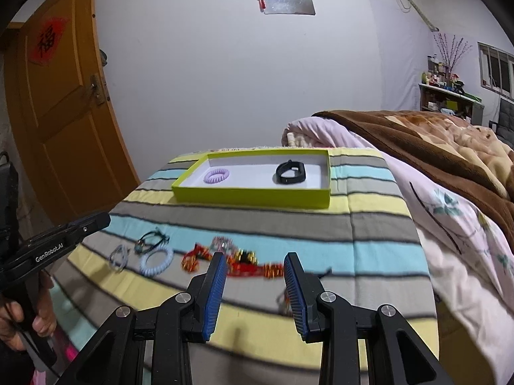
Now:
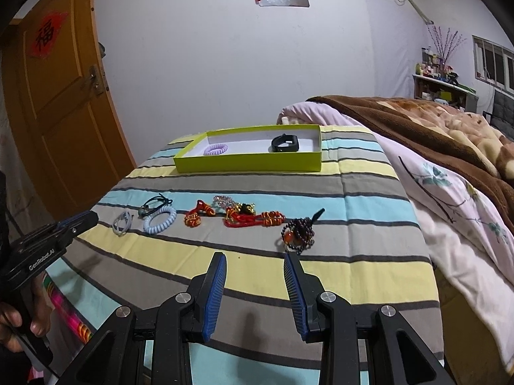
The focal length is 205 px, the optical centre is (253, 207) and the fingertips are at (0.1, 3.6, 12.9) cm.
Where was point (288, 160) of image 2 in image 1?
[294, 195]
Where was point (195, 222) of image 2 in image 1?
[193, 267]
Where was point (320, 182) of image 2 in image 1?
[327, 223]
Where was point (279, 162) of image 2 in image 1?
[283, 197]
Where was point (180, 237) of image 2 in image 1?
[177, 283]
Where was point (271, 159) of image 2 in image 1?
[275, 194]
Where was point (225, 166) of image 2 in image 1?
[226, 199]
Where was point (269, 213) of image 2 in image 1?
[272, 264]
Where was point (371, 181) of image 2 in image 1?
[382, 223]
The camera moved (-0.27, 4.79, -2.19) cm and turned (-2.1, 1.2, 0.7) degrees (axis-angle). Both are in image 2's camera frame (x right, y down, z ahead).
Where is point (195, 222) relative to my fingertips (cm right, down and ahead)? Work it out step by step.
Match in image 1: (193, 267)
Lens distortion: too large to triangulate
Depth by eye ≈ 26.0 cm
Right of the camera ≈ -7.6 cm
Down from the camera ≈ 2.1 cm
Offset = (right, down, depth) − fingertips = (-7.6, 2.1, 26.0) − (0.1, 3.6, 12.9) = (-7.7, -1.5, 13.1) cm
Between the fingers? no
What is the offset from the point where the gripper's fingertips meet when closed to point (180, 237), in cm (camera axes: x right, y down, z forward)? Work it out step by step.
Match in image 1: (177, 283)
Lens distortion: too large to triangulate
Depth by eye ≈ 24.8 cm
Right of the camera ≈ -9.3 cm
Down from the camera ≈ 3.8 cm
Offset = (right, down, depth) − fingertips = (-9.3, 3.8, 24.8) − (0.1, 3.6, 12.9) = (-9.4, 0.2, 11.9) cm
Between the fingers? no
